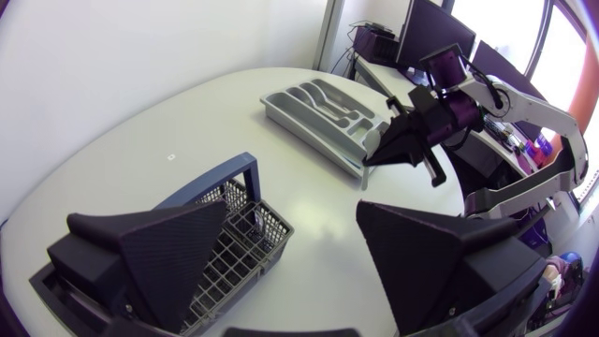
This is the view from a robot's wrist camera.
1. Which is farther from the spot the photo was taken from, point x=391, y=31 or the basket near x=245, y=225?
Point x=391, y=31.
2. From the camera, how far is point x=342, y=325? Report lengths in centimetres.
25.9 cm.
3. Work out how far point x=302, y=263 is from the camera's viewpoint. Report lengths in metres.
0.338 m.
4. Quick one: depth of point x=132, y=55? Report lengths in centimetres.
44.7 cm.
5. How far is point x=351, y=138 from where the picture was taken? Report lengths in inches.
21.2 in.
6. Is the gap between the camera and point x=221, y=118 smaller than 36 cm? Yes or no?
No.
